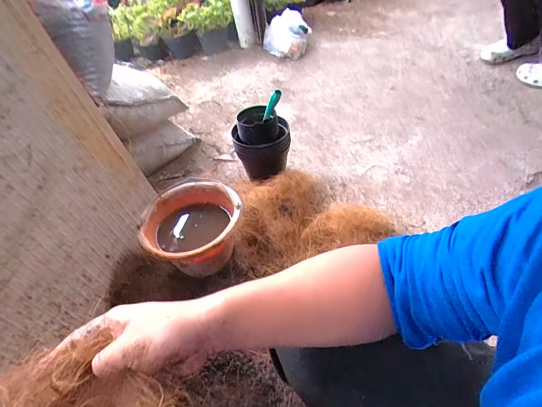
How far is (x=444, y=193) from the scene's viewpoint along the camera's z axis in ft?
3.390

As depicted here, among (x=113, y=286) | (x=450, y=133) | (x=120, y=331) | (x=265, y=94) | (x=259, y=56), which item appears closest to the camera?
(x=120, y=331)

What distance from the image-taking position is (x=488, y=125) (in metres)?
1.170

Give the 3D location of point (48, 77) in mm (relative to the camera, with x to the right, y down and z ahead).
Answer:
(-478, -271, 769)

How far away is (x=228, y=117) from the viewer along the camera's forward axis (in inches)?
58.25

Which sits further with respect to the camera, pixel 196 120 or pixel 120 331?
pixel 196 120

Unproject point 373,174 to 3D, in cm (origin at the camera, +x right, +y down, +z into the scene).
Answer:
(31.2, -8.7, 108.9)

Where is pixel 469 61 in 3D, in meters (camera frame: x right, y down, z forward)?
(0.807, -0.576, 1.454)

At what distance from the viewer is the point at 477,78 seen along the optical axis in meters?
1.378

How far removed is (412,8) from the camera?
220.0 cm

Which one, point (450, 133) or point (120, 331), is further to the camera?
point (450, 133)

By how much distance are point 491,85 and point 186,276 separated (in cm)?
128.1

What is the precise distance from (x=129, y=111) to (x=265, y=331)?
93.6 centimetres

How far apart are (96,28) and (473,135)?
1158 millimetres

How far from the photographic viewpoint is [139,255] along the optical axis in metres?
0.952

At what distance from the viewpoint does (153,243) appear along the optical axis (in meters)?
0.851

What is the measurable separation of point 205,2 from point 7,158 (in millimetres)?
1799

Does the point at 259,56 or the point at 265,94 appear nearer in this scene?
the point at 265,94

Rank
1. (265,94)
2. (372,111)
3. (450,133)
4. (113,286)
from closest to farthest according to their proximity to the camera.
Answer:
(113,286) < (450,133) < (372,111) < (265,94)

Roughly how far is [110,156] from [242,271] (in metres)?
0.450

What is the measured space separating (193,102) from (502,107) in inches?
46.74

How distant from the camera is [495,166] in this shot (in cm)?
105.3

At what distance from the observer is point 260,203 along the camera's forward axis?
94.6 cm
